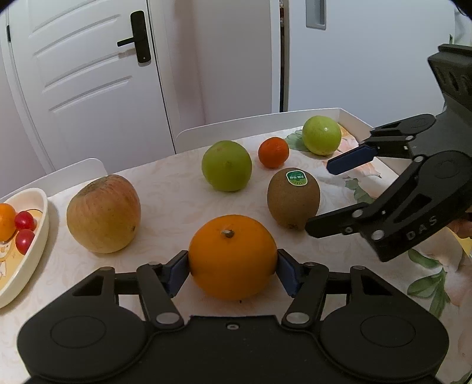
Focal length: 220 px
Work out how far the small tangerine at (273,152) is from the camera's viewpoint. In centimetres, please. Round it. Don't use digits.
Twenty-five centimetres.
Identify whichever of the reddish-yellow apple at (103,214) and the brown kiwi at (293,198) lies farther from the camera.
The brown kiwi.
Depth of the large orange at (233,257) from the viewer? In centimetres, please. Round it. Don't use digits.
Twelve centimetres.
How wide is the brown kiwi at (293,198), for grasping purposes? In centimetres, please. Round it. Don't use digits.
Five centimetres.
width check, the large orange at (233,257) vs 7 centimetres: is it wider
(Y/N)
N.
